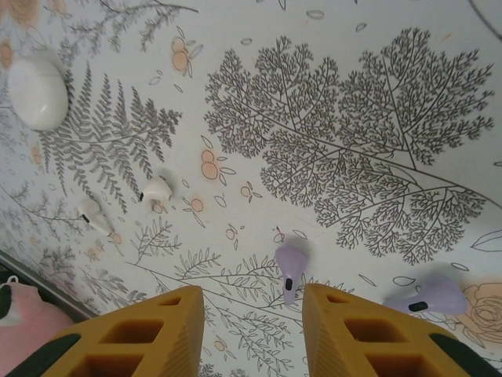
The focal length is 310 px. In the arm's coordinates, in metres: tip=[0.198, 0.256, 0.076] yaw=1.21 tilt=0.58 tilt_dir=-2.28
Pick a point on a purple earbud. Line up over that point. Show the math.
Purple earbud: pixel (289, 266)
Where the gripper would land: (323, 229)
Offset right in the picture: about -0.012 m
Offset up in the picture: about -0.017 m
Picture right, in the arm's axes = (cos(yaw), sin(yaw)) = (cos(1.21), sin(1.21)) = (0.353, 0.936)
Picture up, in the arm's axes = (-sin(yaw), cos(yaw)) = (-0.936, 0.353)
Move = offset right * picture right + offset up * picture up = -0.012 * (0.353, 0.936) + (-0.017) * (-0.936, 0.353) = (0.012, -0.017) m
Goal = tip + move = (0.198, 0.256) + (0.012, -0.017) = (0.210, 0.239) m
Length of the move = sqrt(0.012^2 + (-0.017)^2) = 0.021 m
Already lined up (within 0.02 m)? 0.021 >= 0.02, so no
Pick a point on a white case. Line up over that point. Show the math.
White case: pixel (35, 93)
Where the gripper would land: (323, 229)
Offset right in the picture: about -0.196 m
Offset up in the picture: about 0.066 m
Picture right, in the arm's axes = (cos(yaw), sin(yaw)) = (cos(1.21), sin(1.21)) = (0.353, 0.936)
Picture up, in the arm's axes = (-sin(yaw), cos(yaw)) = (-0.936, 0.353)
Move = offset right * picture right + offset up * picture up = -0.196 * (0.353, 0.936) + 0.066 * (-0.936, 0.353) = (-0.131, -0.160) m
Goal = tip + move = (0.198, 0.256) + (-0.131, -0.160) = (0.067, 0.096) m
Length of the move = sqrt((-0.131)^2 + (-0.160)^2) = 0.207 m
Already lined up (within 0.02 m)? 0.207 >= 0.02, so no
